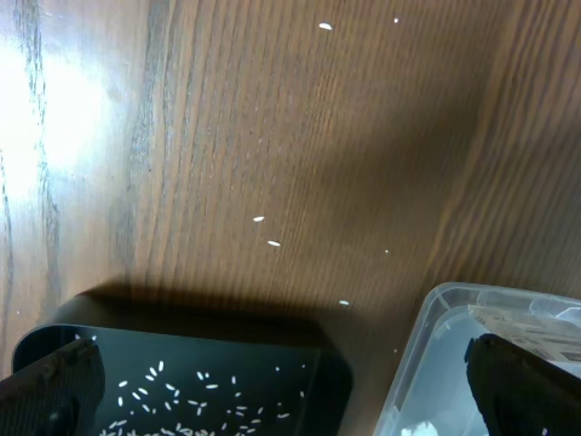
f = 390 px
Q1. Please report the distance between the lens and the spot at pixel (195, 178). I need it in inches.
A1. 8.9 inches.

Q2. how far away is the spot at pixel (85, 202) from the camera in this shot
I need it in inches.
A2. 8.6 inches.

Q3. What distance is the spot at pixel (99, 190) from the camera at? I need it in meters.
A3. 0.219 meters.

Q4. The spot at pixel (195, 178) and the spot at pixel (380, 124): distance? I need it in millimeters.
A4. 113 millimeters.

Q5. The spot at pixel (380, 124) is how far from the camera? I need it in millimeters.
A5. 233 millimeters.

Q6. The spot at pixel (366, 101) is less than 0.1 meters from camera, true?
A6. No.

